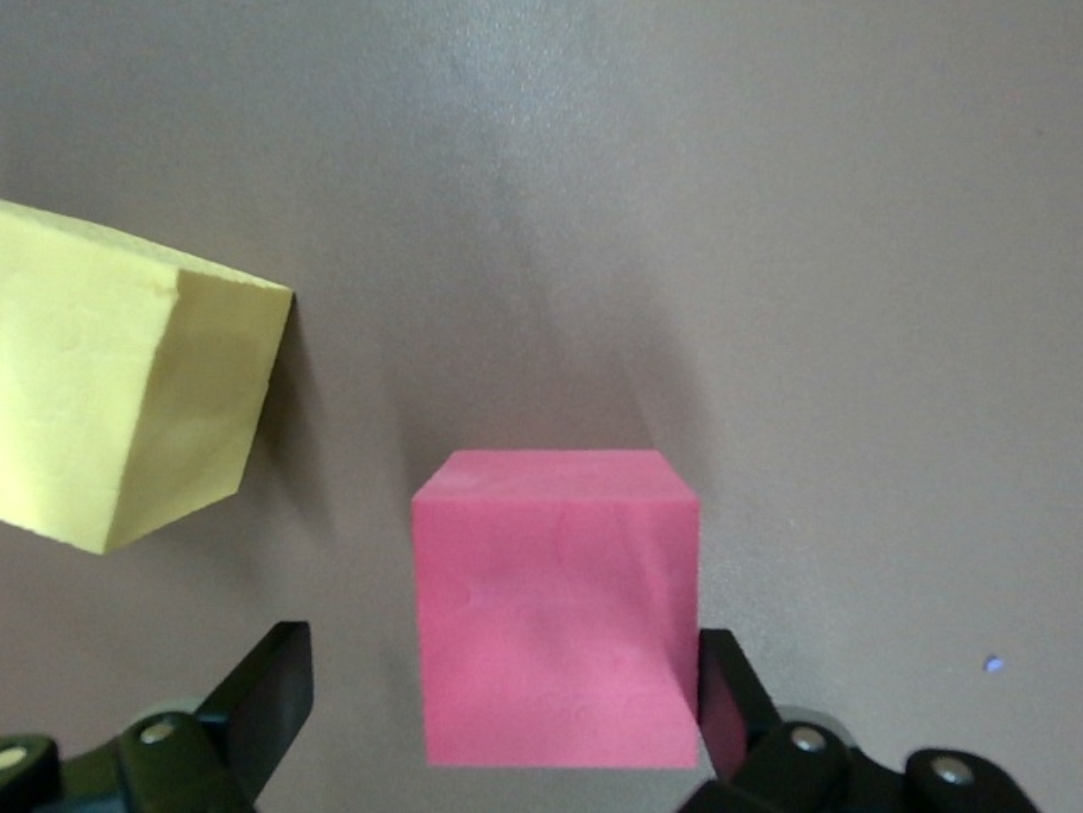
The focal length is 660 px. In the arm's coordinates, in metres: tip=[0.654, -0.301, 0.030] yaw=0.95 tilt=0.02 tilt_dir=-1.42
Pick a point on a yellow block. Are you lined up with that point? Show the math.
Yellow block: pixel (127, 398)
Where the gripper would land: (505, 661)
Error right in the image ≈ -0.075 m
Error up in the image ≈ 0.069 m
Image right, in the arm's axes = (cos(yaw), sin(yaw)) = (cos(0.95), sin(0.95)) = (0.582, 0.813)
Image up, in the arm's axes = (-sin(yaw), cos(yaw)) = (-0.813, 0.582)
Move = error right × image right + error up × image up = -0.075 × (0.582, 0.813) + 0.069 × (-0.813, 0.582) = (-0.100, -0.021) m
New position = tip + move = (0.654, -0.301) + (-0.100, -0.021) = (0.554, -0.322) m
Distance to move = √((-0.100)² + (-0.021)²) = 0.102 m
Lined up (within 0.02 m)? 0.102 ≥ 0.02, so no
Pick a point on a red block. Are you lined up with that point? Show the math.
Red block: pixel (559, 607)
Where the gripper would land: (505, 661)
Error right in the image ≈ 0.014 m
Error up in the image ≈ 0.025 m
Image right, in the arm's axes = (cos(yaw), sin(yaw)) = (cos(0.95), sin(0.95)) = (0.582, 0.813)
Image up, in the arm's axes = (-sin(yaw), cos(yaw)) = (-0.813, 0.582)
Move = error right × image right + error up × image up = 0.014 × (0.582, 0.813) + 0.025 × (-0.813, 0.582) = (-0.012, 0.026) m
New position = tip + move = (0.654, -0.301) + (-0.012, 0.026) = (0.642, -0.275) m
Distance to move = √((-0.012)² + 0.026²) = 0.029 m
Lined up (within 0.02 m)? 0.029 ≥ 0.02, so no
